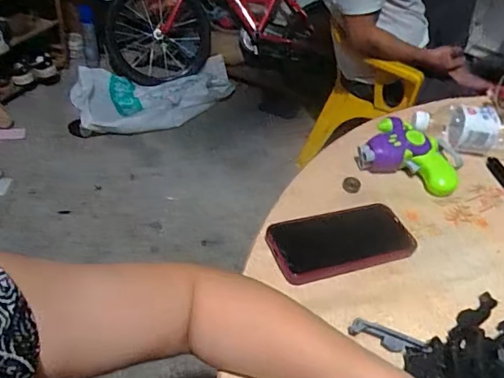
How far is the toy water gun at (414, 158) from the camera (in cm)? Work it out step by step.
Opposite edges: (358, 147), (458, 183)
Actual size across the view ≈ 14.3 cm
Size in pixels = sqrt((458 - 358)^2 + (183 - 147)^2) = 106 px
Focal length ≈ 450 px
Distance from the camera = focal length * actual size / size in pixels = 450 * 14.3 / 106 = 60.7 cm
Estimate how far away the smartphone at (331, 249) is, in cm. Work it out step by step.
Opposite edges: (274, 258), (404, 225)
Actual size across the view ≈ 14.8 cm
Size in pixels = sqrt((404 - 274)^2 + (258 - 225)^2) = 134 px
Distance from the camera = focal length * actual size / size in pixels = 450 * 14.8 / 134 = 49.7 cm
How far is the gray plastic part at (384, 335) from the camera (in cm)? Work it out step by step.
Opposite edges: (352, 322), (430, 352)
Actual size across the view ≈ 7.7 cm
Size in pixels = sqrt((430 - 352)^2 + (352 - 322)^2) = 84 px
Distance from the camera = focal length * actual size / size in pixels = 450 * 7.7 / 84 = 41.2 cm
